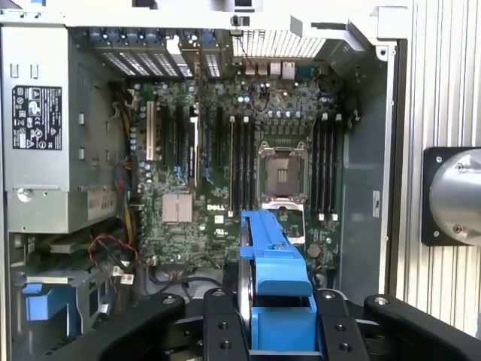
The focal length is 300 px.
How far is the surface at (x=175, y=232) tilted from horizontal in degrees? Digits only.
2

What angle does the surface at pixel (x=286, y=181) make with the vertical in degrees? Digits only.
88

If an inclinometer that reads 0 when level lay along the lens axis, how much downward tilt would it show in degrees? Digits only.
87

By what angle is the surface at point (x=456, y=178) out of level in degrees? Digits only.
76

